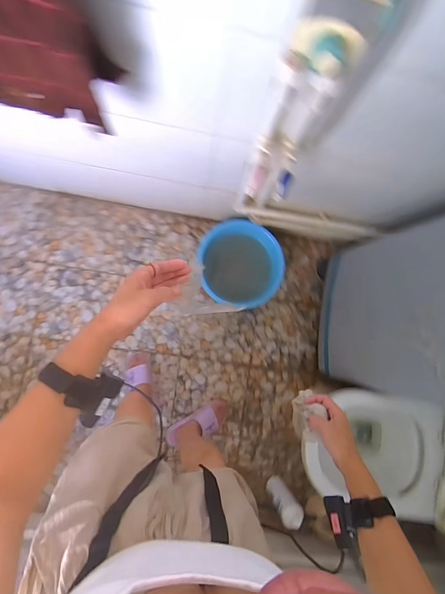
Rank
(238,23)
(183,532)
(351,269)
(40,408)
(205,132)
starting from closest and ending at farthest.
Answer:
1. (40,408)
2. (183,532)
3. (238,23)
4. (205,132)
5. (351,269)

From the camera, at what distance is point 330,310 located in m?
1.311

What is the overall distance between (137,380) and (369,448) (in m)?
0.961

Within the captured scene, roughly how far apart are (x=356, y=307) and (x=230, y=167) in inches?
26.71

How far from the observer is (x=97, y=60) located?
52.8 centimetres

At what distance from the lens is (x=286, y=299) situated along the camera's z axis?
1.501 m

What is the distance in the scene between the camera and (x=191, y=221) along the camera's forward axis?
4.804 ft

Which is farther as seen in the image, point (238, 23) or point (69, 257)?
point (69, 257)

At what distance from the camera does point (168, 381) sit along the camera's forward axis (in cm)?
139.6

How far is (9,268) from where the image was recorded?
1363 mm

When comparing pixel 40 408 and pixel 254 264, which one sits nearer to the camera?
pixel 40 408

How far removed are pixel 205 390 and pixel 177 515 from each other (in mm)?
933

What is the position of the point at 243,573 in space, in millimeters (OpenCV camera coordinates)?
(18, 235, 272)

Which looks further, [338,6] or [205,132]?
[205,132]

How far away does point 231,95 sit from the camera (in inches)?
27.45

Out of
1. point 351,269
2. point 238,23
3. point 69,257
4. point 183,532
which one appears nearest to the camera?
point 183,532

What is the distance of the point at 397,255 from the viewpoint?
40.31 inches

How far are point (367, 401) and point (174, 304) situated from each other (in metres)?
0.877

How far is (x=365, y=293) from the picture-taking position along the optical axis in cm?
114.4

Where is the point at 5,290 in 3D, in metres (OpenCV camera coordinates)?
(-0.923, -0.028, 1.357)

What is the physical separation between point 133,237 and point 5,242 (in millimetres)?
542

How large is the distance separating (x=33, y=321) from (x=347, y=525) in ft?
4.422

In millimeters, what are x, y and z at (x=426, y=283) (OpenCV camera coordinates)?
(576, -40, 903)
